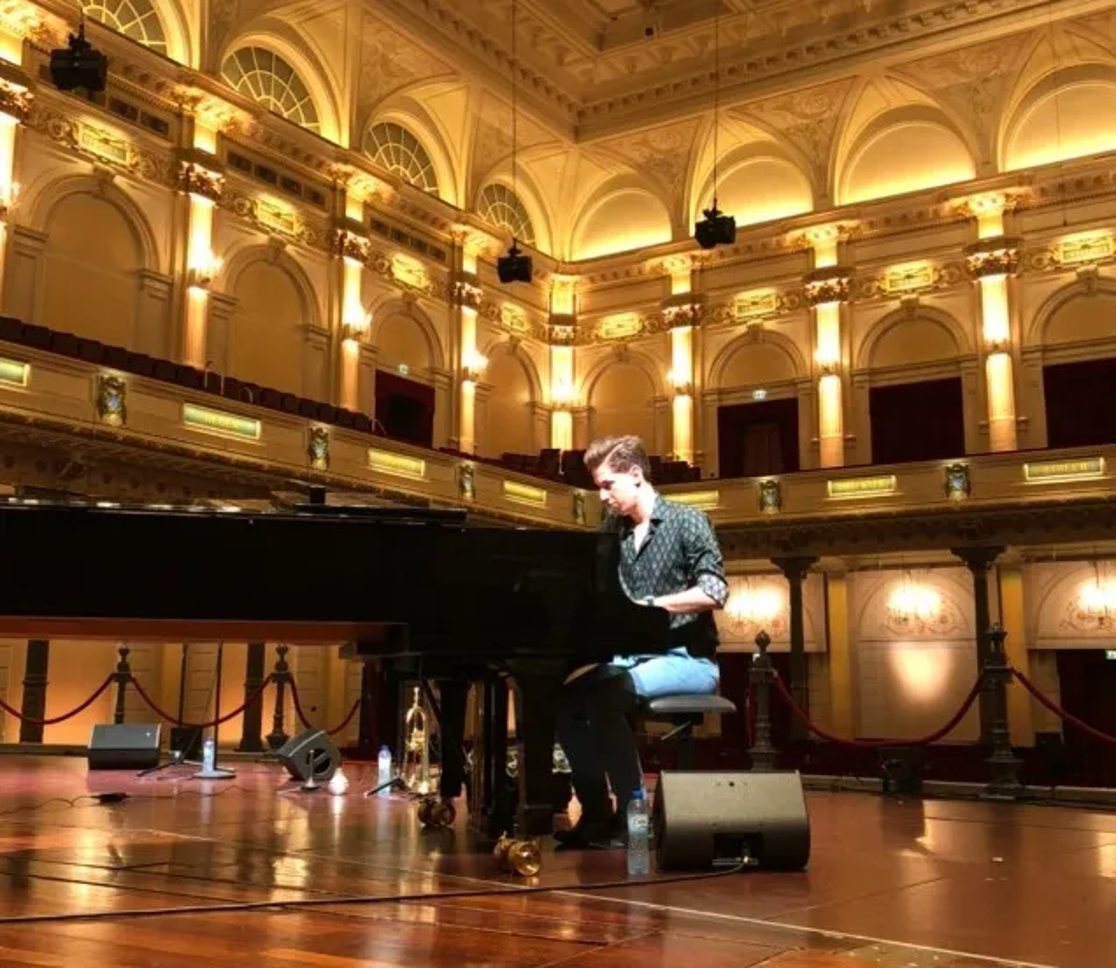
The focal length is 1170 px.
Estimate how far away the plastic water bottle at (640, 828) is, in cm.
337.5
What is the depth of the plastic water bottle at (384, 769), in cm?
665.6
